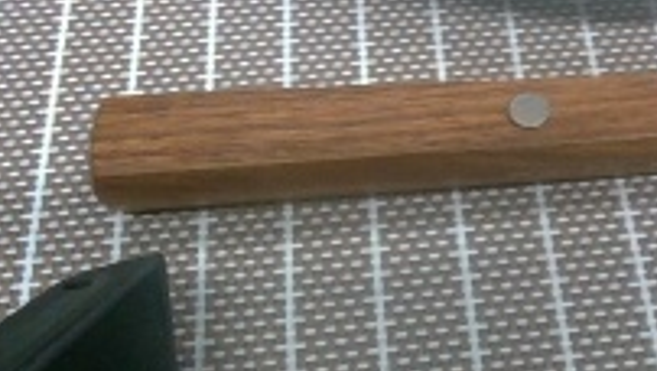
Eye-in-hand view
Q1. Tell me the distance from the viewpoint to the spot at pixel column 564, row 112.
A1. The spot at pixel column 564, row 112 sits 0.098 meters from the camera.

Q2. What depth would a depth sensor at the camera report for the spot at pixel column 151, row 122?
A2. In camera coordinates, the spot at pixel column 151, row 122 has a depth of 0.105 meters.

Q3. how far between the spot at pixel column 151, row 122 and the spot at pixel column 427, row 353
A3. The distance separating the spot at pixel column 151, row 122 and the spot at pixel column 427, row 353 is roughly 0.050 meters.

Q4. please estimate depth for the spot at pixel column 427, row 353
A4. Seen from the camera, the spot at pixel column 427, row 353 lies at a depth of 0.095 meters.

Q5. How far apart, point to point, are the spot at pixel column 645, row 66 and the spot at pixel column 128, row 170?
A5. The estimated distance from the spot at pixel column 128, row 170 to the spot at pixel column 645, row 66 is 0.082 meters.

Q6. What depth does the camera see the spot at pixel column 128, row 170 at?
A6. The camera sees the spot at pixel column 128, row 170 at a depth of 0.103 meters.

Q7. Give the depth of the spot at pixel column 512, row 144 relative to the camera.
A7. The range from the camera to the spot at pixel column 512, row 144 is 0.098 meters.

